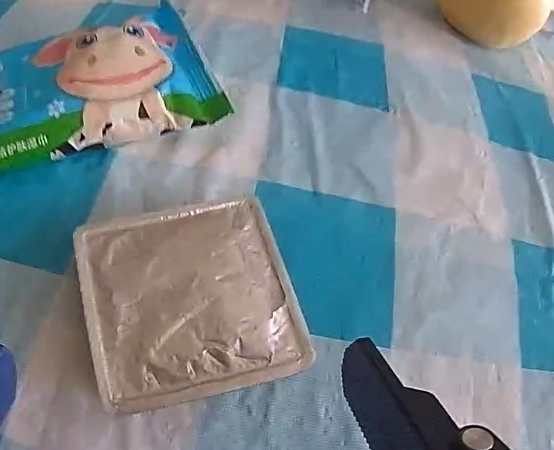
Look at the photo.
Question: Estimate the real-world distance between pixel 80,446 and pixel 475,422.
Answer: Estimated: 5.0 in.

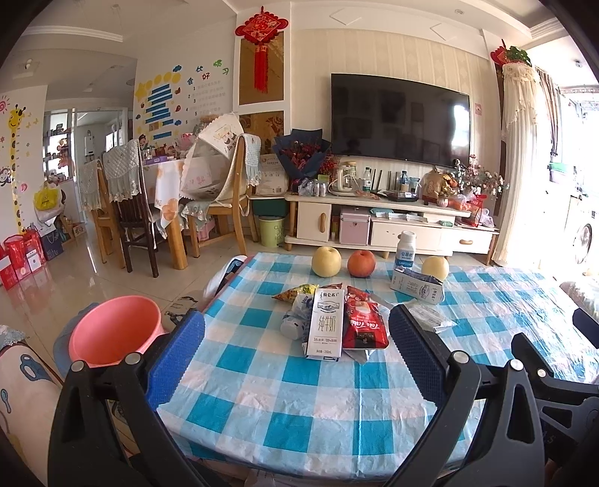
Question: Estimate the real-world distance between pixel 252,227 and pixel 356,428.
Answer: Estimated: 72.7 in.

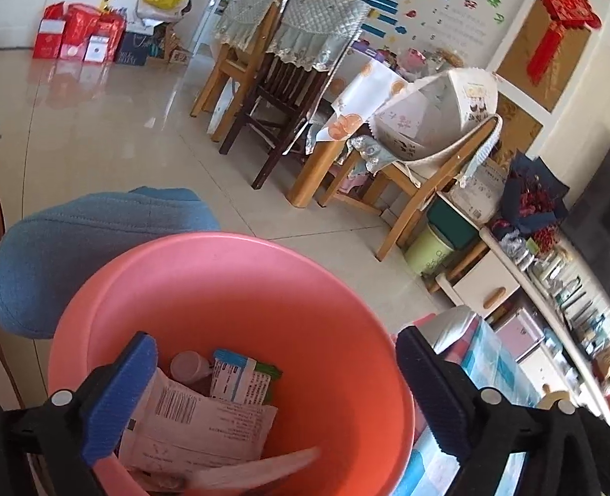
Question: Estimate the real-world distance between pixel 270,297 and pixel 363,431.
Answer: Estimated: 5.3 in.

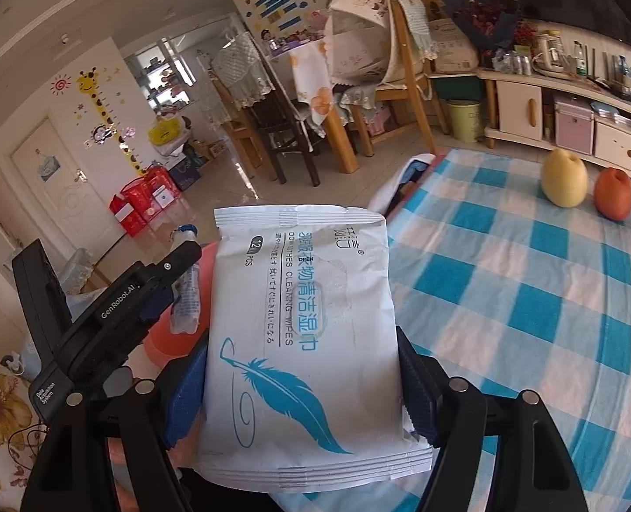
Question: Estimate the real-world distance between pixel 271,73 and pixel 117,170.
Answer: Estimated: 100.1 in.

